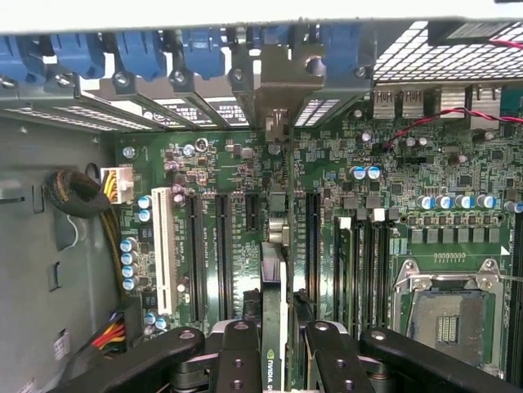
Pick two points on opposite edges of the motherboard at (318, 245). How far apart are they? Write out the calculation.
Physical size ≈ 27.0 cm
Opposite edges: (122, 256), (514, 236)
Apparent size = sqrt((514 - 122)^2 + (256 - 236)^2) = 393 px
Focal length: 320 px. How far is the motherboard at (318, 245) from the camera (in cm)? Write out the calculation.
Distance = focal length * physical size / apparent size = 320 * 27.0 / 393 = 22.0 cm
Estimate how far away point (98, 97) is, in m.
0.12
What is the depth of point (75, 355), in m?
0.18
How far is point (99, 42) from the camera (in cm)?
10.3
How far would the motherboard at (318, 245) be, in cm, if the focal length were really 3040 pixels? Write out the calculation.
Distance = focal length * physical size / apparent size = 3040 * 27.0 / 393 = 208.9 cm
